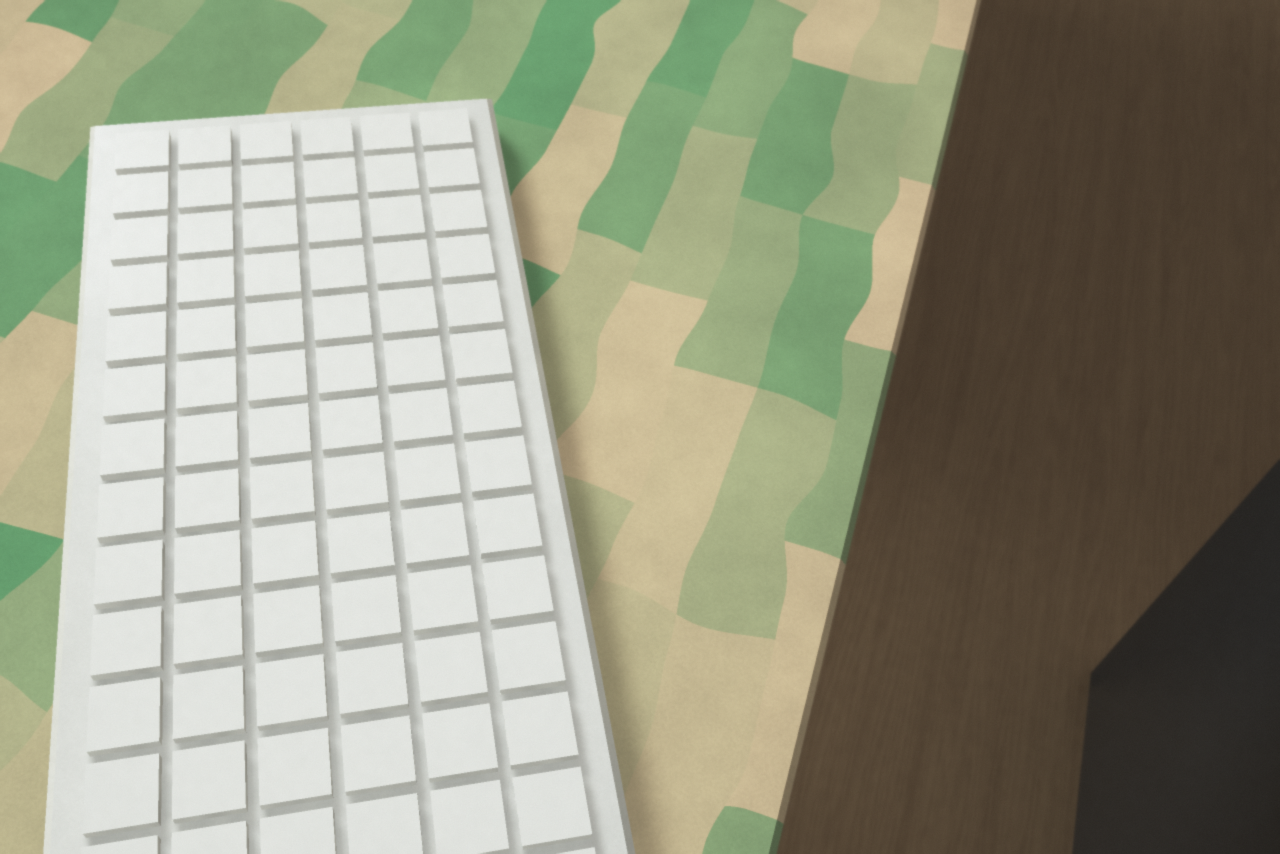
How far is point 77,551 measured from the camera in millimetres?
325

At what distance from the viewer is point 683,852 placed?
30.7 cm

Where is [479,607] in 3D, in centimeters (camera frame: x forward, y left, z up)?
(32.5, 4.1, -4.6)

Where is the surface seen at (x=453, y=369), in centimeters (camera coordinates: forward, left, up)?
(36.7, 5.3, 1.6)

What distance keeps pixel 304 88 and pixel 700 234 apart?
151 mm

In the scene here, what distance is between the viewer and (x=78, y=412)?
1.145 ft

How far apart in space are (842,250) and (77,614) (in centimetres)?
25.6

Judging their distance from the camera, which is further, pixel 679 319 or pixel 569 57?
pixel 569 57

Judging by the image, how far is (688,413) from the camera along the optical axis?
1.253 ft

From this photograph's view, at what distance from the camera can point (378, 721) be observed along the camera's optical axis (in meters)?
0.303

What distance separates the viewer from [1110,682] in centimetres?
107.7

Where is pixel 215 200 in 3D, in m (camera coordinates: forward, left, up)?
(0.393, 0.130, 0.070)

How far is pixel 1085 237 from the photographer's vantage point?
1.455 m

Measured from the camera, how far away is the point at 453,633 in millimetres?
320

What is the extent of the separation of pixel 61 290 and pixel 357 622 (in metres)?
0.158

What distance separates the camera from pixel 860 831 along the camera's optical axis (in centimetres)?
104.4

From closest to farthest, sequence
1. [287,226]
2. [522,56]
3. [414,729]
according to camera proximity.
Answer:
1. [414,729]
2. [287,226]
3. [522,56]

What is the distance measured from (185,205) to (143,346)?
0.055 meters

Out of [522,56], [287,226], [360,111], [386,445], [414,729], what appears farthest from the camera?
[522,56]

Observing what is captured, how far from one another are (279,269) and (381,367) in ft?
0.153

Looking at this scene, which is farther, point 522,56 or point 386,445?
point 522,56

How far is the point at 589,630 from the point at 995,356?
109.7 centimetres

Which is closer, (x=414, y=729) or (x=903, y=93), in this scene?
(x=414, y=729)
